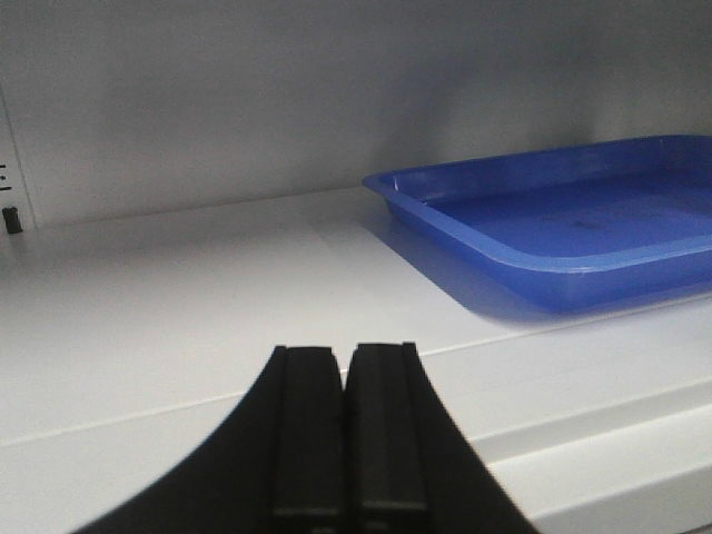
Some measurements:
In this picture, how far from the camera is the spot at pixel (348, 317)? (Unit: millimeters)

about 275 millimeters

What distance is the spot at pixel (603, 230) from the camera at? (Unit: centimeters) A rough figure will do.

about 37 centimeters

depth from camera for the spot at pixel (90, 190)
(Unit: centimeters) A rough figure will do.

about 52 centimeters

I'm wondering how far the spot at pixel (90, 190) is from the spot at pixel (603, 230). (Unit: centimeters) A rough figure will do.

about 44 centimeters

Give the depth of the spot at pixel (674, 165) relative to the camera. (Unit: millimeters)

about 515 millimeters

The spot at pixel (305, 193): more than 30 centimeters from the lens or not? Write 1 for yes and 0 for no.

1

